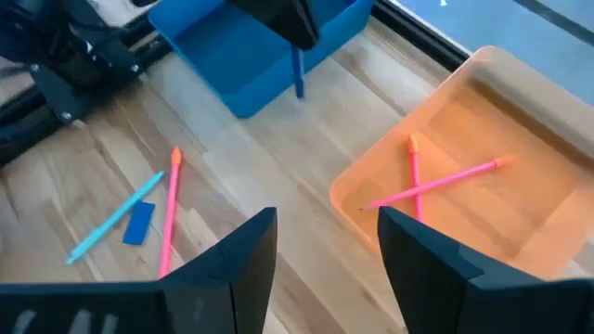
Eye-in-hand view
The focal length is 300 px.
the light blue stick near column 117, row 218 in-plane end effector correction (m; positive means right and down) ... [-0.234, +0.127]
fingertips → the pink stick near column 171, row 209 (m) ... 0.301
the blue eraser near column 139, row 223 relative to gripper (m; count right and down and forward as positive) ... [-0.206, +0.131, +0.213]
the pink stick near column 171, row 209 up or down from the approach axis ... down
